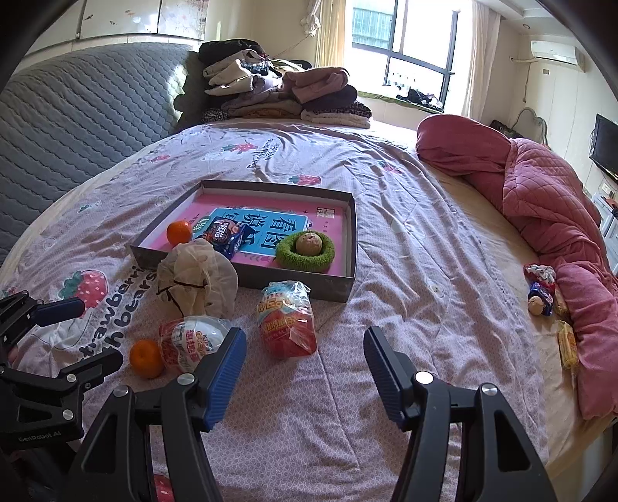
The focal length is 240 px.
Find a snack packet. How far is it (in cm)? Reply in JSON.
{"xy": [284, 309], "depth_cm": 19.1}
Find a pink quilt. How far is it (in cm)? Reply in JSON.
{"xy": [460, 152], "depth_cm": 62.5}
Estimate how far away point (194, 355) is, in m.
0.157
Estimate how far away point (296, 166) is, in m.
0.558
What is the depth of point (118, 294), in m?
0.232
